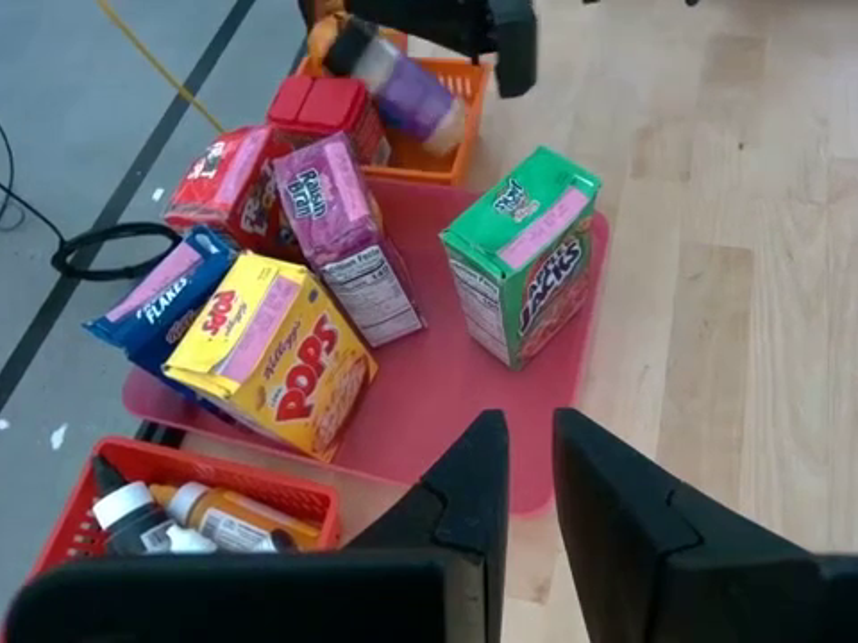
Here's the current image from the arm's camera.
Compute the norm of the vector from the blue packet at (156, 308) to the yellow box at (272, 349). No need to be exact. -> Approximately 2 inches.
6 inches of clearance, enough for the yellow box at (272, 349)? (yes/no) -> Yes.
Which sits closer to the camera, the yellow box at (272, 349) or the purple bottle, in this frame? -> The yellow box.
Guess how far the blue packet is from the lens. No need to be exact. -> Approximately 11 inches.
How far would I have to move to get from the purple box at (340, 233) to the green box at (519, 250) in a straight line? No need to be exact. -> Approximately 4 inches.
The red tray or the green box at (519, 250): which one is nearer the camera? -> The green box.
